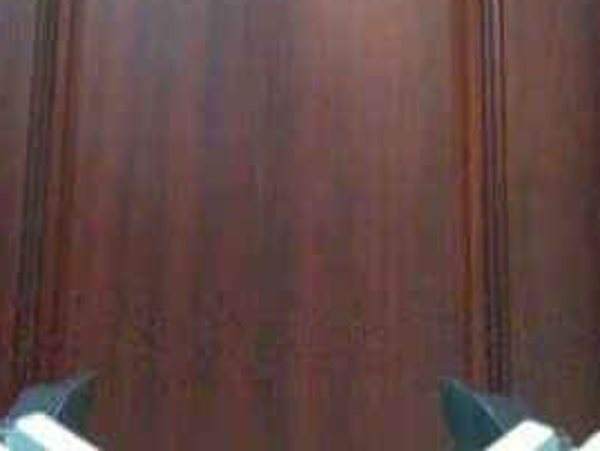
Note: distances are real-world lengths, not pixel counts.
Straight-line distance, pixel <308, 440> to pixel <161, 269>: 17.7 cm.
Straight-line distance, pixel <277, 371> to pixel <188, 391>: 8.2 cm.
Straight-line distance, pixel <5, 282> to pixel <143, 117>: 17.3 cm.
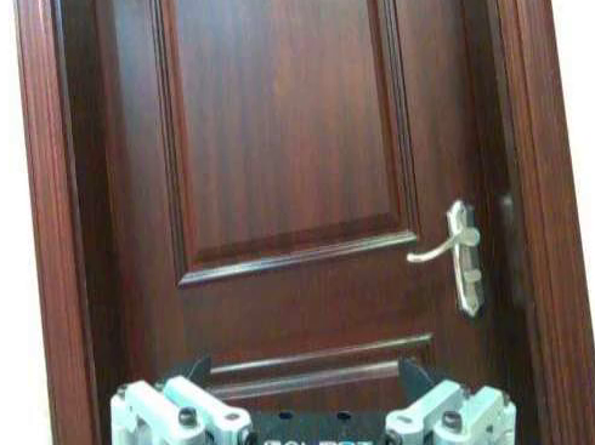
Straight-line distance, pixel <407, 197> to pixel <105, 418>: 60.0 cm.
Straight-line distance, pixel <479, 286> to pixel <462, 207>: 10.5 cm.
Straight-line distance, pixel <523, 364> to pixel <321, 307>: 32.9 cm.
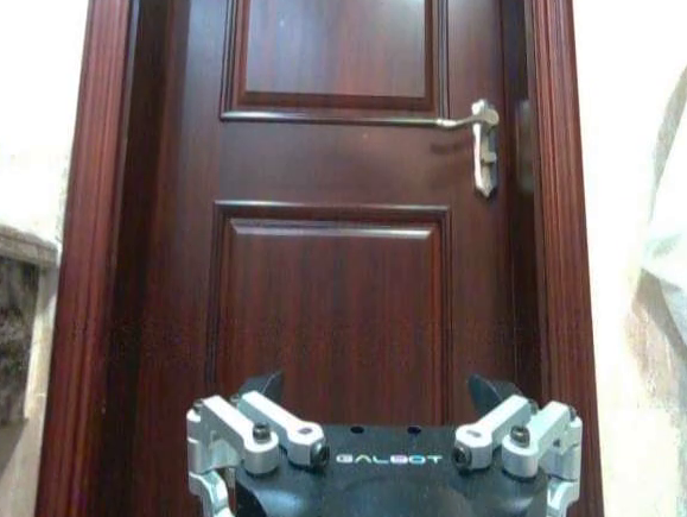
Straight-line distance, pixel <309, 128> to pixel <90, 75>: 37.4 cm.
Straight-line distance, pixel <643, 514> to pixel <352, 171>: 63.5 cm.
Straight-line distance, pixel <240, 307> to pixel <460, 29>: 61.4 cm.
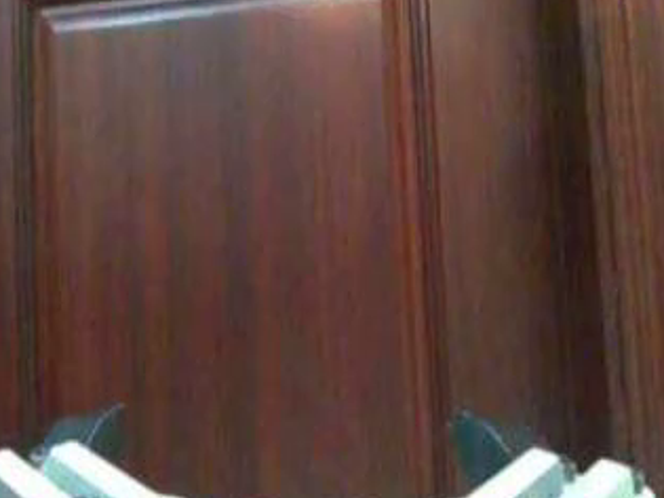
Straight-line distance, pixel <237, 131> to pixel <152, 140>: 9.2 cm.
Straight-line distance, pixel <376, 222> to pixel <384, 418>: 15.0 cm.
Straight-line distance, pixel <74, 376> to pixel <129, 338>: 6.6 cm.
